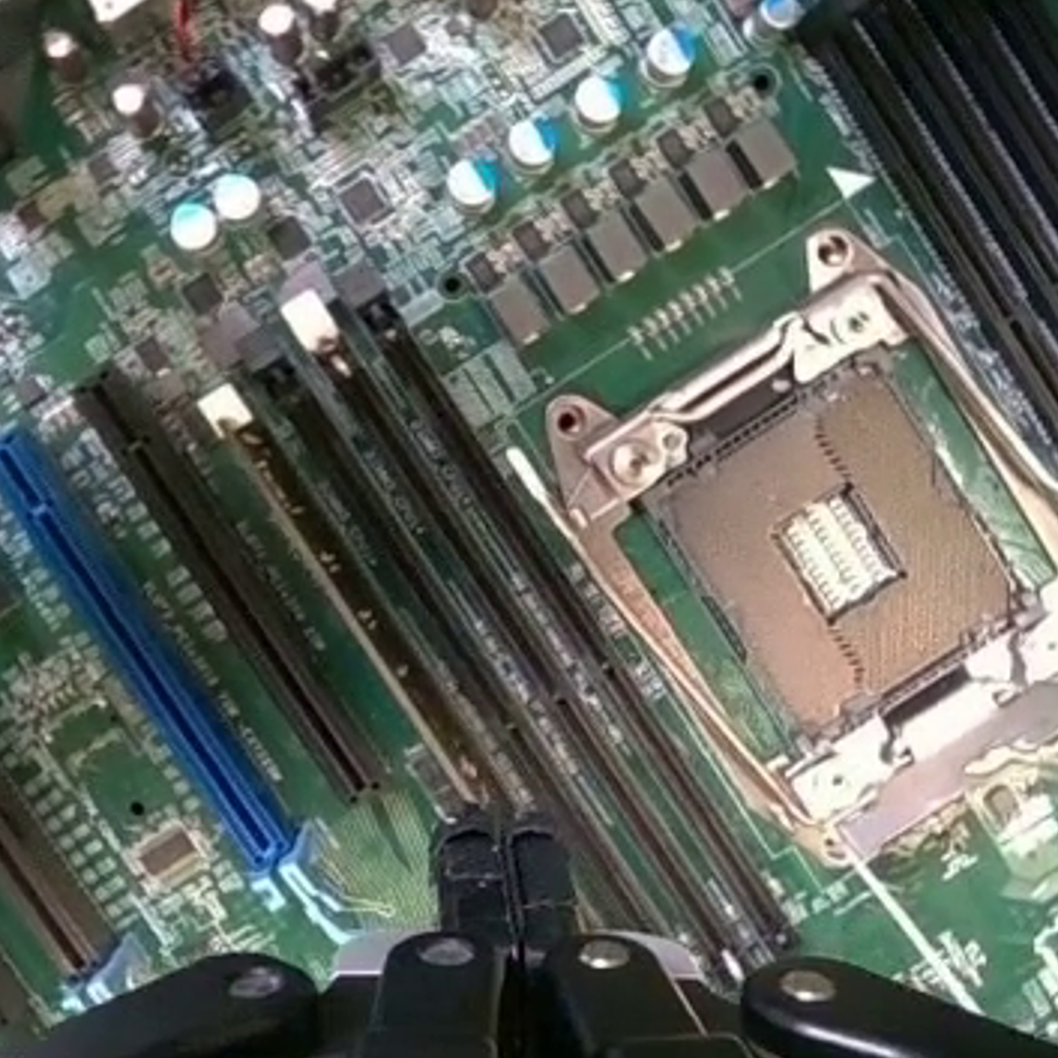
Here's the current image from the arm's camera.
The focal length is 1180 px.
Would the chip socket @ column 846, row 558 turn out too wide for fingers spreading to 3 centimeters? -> yes
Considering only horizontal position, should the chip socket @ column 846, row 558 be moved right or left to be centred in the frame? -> left
